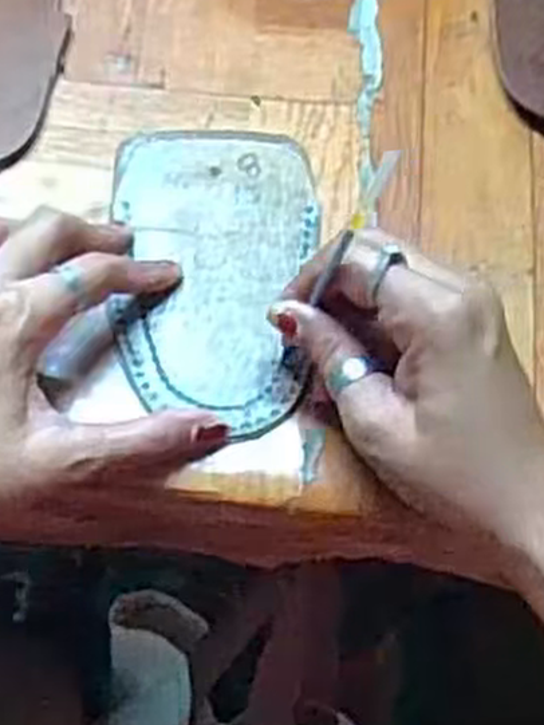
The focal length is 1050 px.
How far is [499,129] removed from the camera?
506mm

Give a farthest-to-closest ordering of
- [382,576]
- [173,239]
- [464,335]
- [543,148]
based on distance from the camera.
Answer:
1. [382,576]
2. [543,148]
3. [173,239]
4. [464,335]

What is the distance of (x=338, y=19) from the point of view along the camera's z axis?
53.8 centimetres

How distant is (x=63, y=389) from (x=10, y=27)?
188 millimetres

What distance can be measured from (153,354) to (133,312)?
2.0cm

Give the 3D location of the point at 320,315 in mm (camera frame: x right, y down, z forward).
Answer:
(17, -17, 390)

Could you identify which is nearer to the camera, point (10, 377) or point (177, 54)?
point (10, 377)

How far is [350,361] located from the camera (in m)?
0.386

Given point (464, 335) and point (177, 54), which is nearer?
point (464, 335)

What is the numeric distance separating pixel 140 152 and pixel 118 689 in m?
0.352

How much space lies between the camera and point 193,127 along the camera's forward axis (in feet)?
1.611

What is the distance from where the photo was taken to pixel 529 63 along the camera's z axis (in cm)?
52.3

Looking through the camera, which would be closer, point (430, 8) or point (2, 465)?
point (2, 465)

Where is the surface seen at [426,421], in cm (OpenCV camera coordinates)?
(5.2, 2.1, 36.4)

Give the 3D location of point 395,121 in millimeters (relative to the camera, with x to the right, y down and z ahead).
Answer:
(56, -111, 505)

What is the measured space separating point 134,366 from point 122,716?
1.044ft

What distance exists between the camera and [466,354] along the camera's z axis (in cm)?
35.6

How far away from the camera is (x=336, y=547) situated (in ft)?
1.376

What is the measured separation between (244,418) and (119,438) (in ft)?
0.176

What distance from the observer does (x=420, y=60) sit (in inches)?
20.72

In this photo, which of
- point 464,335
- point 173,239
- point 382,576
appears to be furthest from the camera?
point 382,576

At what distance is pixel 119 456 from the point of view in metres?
0.382

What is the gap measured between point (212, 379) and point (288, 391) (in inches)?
1.21
